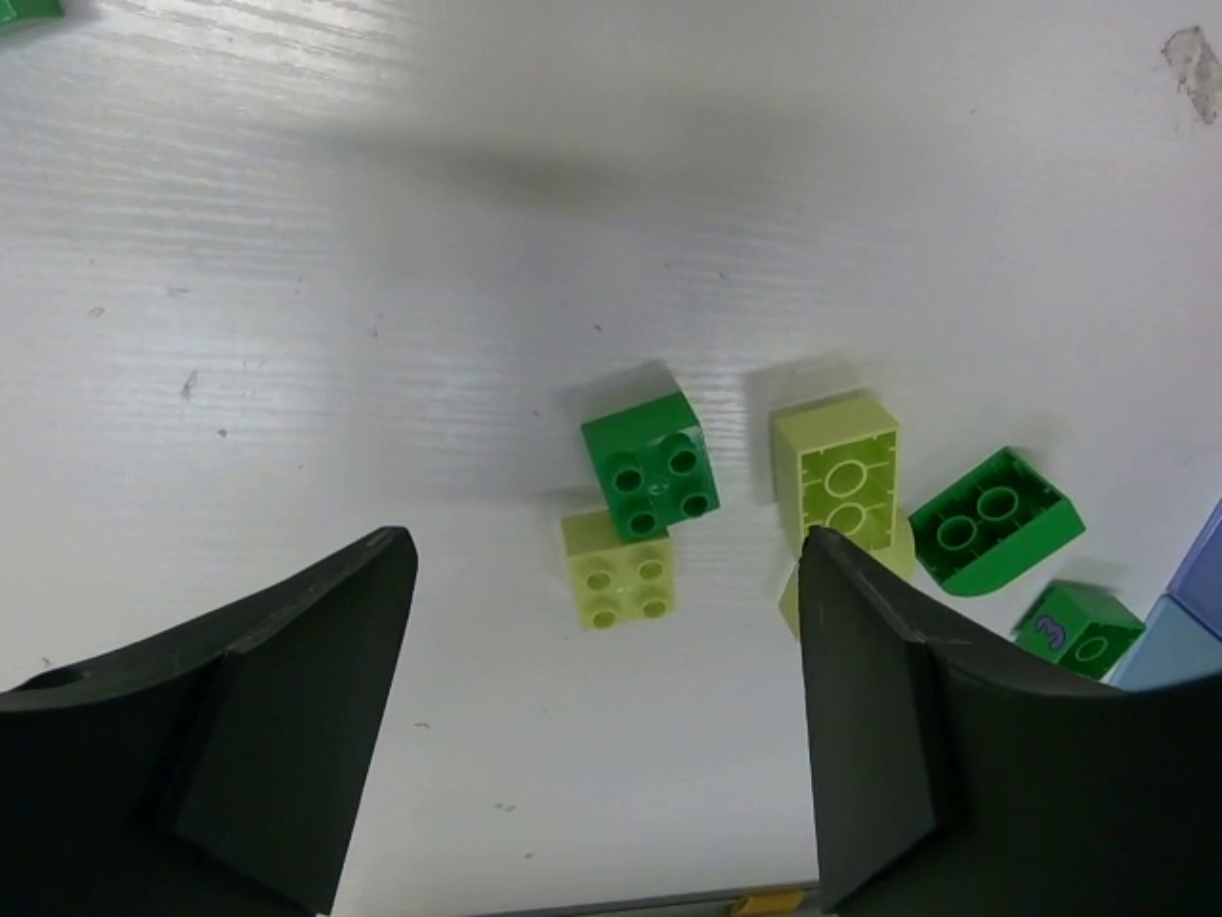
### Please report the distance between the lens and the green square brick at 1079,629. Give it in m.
0.283 m

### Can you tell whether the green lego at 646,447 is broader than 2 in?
No

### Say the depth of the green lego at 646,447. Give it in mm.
205 mm

